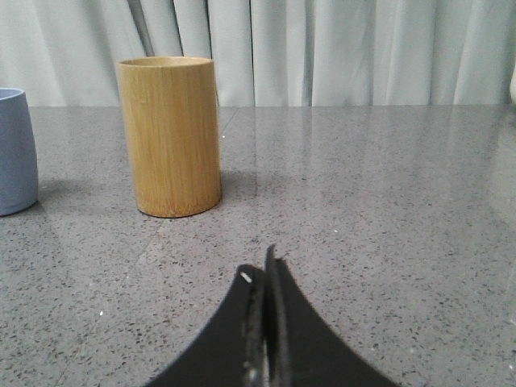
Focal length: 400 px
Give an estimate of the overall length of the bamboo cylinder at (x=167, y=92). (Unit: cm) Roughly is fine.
I'd guess 15 centimetres.
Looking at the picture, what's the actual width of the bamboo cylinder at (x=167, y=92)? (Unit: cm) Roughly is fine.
Around 8 centimetres across.
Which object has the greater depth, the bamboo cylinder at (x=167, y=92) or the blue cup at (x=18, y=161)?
The blue cup is farther.
